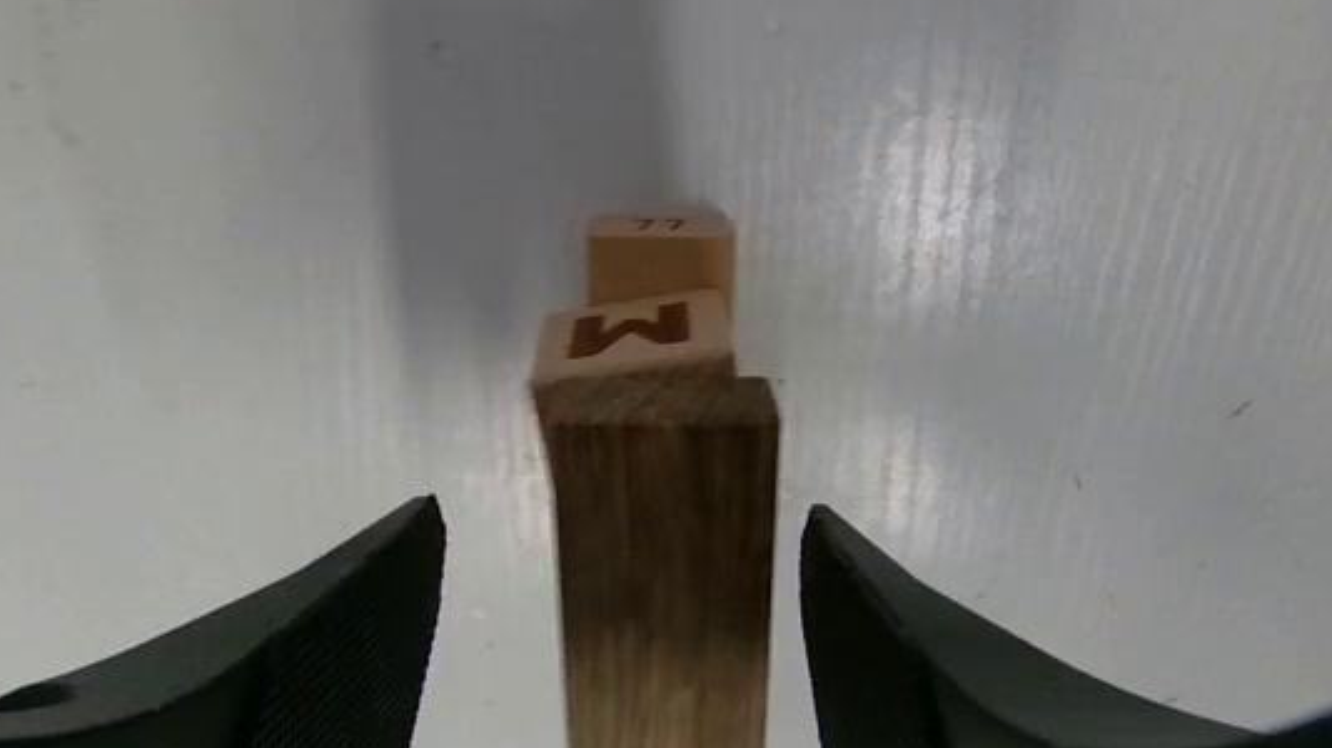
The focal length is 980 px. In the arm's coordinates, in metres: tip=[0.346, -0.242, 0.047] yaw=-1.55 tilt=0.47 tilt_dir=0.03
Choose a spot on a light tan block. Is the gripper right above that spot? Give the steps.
Light tan block: at (639, 255)
Going straight down, the gripper lands at: (616, 521)
Error right in the picture ≈ 0.003 m
Error up in the picture ≈ 0.034 m
Picture right, in the arm's axes = (cos(yaw), sin(yaw)) = (cos(-1.55), sin(-1.55)) = (0.021, -1.000)
Picture up, in the arm's axes = (-sin(yaw), cos(yaw)) = (1.000, 0.021)
Move = error right * picture right + error up * picture up = 0.003 * (0.021, -1.000) + 0.034 * (1.000, 0.021) = (0.034, -0.002) m
Target = tip + move = (0.346, -0.242) + (0.034, -0.002) = (0.380, -0.244) m
Length of the move = sqrt(0.034^2 + (-0.002)^2) = 0.034 m
Lined up (within 0.02 m)? 0.034 >= 0.02, so no
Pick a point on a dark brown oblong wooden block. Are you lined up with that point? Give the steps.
Dark brown oblong wooden block: at (662, 462)
Going straight down, the gripper lands at: (616, 521)
Error right in the picture ≈ 0.006 m
Error up in the picture ≈ 0.019 m
Picture right, in the arm's axes = (cos(yaw), sin(yaw)) = (cos(-1.55), sin(-1.55)) = (0.021, -1.000)
Picture up, in the arm's axes = (-sin(yaw), cos(yaw)) = (1.000, 0.021)
Move = error right * picture right + error up * picture up = 0.006 * (0.021, -1.000) + 0.019 * (1.000, 0.021) = (0.019, -0.006) m
Target = tip + move = (0.346, -0.242) + (0.019, -0.006) = (0.365, -0.248) m
Length of the move = sqrt(0.019^2 + (-0.006)^2) = 0.01992 m
Lined up (within 0.02 m)? 0.01992 < 0.02, so yes
